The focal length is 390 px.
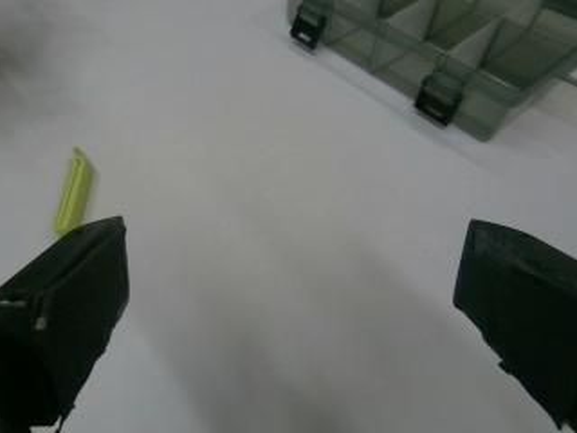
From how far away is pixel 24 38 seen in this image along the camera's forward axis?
328mm

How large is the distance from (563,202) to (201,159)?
217 millimetres

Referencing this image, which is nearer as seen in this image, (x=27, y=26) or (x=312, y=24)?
(x=312, y=24)

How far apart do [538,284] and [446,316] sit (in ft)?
0.45

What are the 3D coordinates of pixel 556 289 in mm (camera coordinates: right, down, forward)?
(44, 12, 70)

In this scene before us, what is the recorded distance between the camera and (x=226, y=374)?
0.599ft

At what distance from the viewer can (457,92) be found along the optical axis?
0.25 m

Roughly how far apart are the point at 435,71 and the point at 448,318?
0.15 m

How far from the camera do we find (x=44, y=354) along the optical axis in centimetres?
5.8

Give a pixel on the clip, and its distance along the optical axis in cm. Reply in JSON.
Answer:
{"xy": [74, 192], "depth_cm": 22.0}

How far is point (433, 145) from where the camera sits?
0.861ft

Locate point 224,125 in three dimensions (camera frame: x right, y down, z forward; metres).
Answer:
(-0.045, -0.063, 0.270)

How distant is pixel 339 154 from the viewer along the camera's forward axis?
25.7 cm

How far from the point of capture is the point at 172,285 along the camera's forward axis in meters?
0.20

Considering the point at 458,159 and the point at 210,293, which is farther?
the point at 458,159

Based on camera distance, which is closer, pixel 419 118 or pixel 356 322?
pixel 356 322

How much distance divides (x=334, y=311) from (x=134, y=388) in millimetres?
103

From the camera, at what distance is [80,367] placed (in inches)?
2.70

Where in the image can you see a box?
(455, 44)
